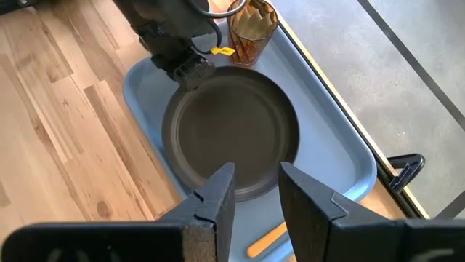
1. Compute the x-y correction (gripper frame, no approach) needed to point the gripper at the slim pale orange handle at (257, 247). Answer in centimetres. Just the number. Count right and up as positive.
2, -28
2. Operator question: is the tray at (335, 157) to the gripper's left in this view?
No.
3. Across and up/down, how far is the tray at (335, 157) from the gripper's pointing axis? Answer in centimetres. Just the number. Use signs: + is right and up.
19, -16
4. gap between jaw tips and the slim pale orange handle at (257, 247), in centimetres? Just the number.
36
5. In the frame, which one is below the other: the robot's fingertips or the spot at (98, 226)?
The spot at (98, 226).
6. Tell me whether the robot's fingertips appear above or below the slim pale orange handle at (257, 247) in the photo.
Above.
